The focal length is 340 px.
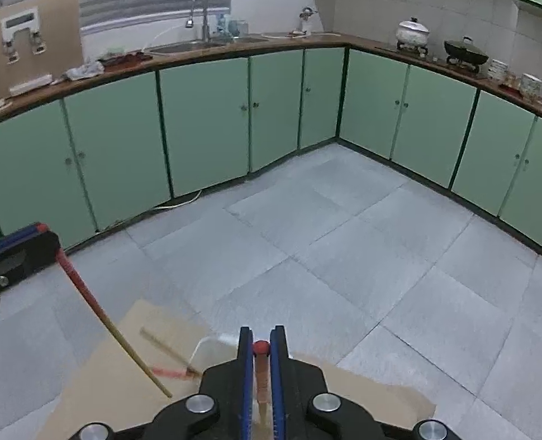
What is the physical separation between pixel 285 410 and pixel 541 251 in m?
2.234

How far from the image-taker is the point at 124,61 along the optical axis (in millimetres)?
1337

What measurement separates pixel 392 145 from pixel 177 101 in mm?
1439

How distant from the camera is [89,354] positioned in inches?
41.68

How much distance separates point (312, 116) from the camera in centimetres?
221.5

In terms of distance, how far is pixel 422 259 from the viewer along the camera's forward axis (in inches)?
60.85

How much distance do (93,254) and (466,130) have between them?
84.03 inches

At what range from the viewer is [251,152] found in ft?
6.447

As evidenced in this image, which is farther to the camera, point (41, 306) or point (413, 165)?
point (413, 165)

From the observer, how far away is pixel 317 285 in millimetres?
1399

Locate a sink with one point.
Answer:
(199, 44)

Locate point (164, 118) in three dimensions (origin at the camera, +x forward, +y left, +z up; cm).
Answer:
(149.6, 48.8, 48.1)

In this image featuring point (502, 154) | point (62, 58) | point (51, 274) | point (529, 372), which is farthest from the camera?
point (502, 154)

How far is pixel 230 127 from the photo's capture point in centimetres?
177.1

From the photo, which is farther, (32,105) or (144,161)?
(144,161)

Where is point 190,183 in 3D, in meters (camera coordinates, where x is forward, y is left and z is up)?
(1.788, 0.427, 0.195)

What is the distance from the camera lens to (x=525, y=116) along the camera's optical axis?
142.0cm

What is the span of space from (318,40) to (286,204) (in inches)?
44.13
